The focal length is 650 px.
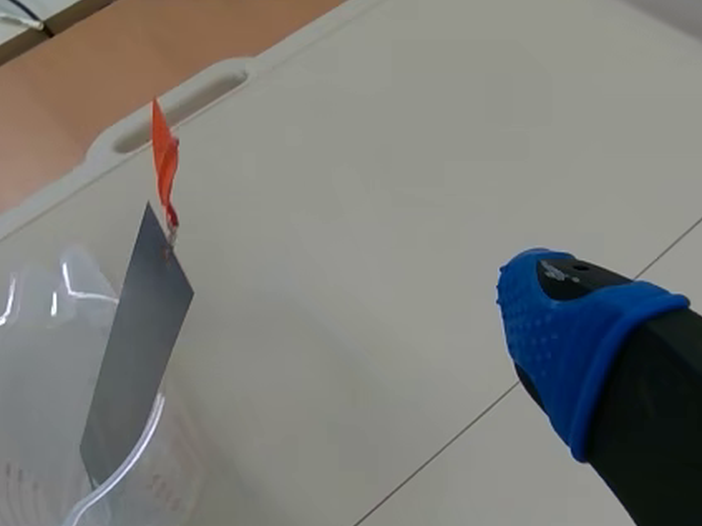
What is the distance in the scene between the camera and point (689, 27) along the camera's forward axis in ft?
1.87

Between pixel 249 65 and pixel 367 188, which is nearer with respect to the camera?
pixel 367 188

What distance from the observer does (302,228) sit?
0.36 meters

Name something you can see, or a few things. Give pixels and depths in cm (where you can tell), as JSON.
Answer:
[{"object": "orange handle", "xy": [161, 170]}, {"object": "metal plate", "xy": [138, 350], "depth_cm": 22.2}]

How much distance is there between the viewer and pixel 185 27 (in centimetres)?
79.3

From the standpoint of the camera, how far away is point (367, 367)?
12.44 inches

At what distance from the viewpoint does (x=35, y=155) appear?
69.7 cm

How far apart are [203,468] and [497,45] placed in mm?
314

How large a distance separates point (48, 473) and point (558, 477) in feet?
0.72

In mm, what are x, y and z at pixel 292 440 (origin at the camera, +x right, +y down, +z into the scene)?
(-27, 82, 299)

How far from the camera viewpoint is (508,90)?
0.41 meters

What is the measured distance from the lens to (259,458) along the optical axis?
295 millimetres

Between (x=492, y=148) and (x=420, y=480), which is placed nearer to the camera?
(x=420, y=480)

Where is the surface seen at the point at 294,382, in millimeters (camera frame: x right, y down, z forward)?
(-28, 58, 314)

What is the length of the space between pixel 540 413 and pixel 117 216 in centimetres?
25.0

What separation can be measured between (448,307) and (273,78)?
7.73 inches

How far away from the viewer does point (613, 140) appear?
0.38 metres

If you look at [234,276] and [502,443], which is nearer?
[502,443]
